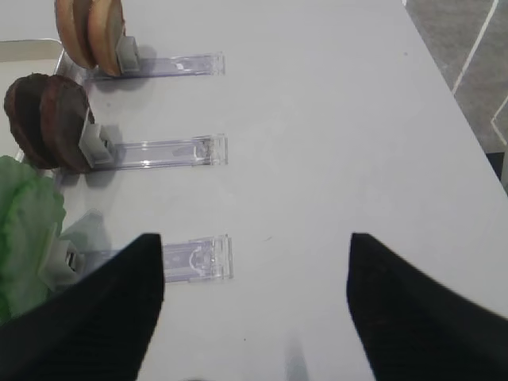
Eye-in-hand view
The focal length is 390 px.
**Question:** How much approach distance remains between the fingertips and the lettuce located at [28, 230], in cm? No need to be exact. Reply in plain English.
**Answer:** Depth-wise, along the approach, the lettuce located at [28, 230] lies in front of the fingers by 10 cm.

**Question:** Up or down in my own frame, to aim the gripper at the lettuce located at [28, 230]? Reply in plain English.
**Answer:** To aim directly at the lettuce located at [28, 230], the end effector must shift, in its own frame, down.

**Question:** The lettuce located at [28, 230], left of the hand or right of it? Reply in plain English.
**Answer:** To line up with the lettuce located at [28, 230], the gripper must shift left.

